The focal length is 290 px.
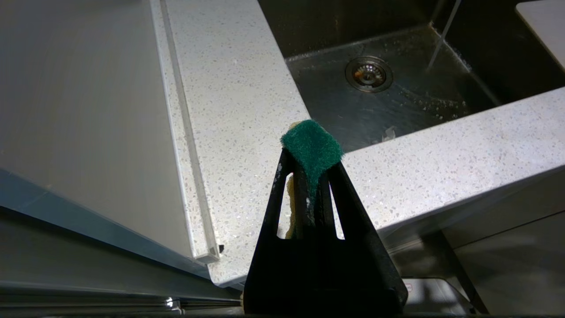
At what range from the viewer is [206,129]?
379mm

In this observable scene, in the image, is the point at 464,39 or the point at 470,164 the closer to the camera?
the point at 470,164

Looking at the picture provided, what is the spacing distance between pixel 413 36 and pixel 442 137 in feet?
1.774

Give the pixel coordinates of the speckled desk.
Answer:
[229,97]

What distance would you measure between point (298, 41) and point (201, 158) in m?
0.471

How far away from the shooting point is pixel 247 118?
15.13 inches

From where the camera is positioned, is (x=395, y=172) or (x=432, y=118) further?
(x=432, y=118)

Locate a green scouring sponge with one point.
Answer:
(312, 147)

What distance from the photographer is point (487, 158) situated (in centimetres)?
34.1

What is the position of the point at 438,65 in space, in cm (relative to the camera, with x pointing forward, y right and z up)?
(72.8, 39.9, 25.0)

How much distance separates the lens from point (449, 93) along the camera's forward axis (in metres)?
0.685

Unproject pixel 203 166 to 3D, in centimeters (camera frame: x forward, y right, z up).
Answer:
(35.2, -9.7, -0.5)

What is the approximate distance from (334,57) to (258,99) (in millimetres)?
419

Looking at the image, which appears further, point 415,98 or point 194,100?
point 415,98

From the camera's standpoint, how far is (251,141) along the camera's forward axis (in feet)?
1.201

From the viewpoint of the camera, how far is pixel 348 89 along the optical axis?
27.31 inches

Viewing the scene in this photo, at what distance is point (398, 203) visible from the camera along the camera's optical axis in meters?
0.318

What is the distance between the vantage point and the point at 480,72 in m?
0.695

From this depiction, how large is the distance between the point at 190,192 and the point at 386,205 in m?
0.220
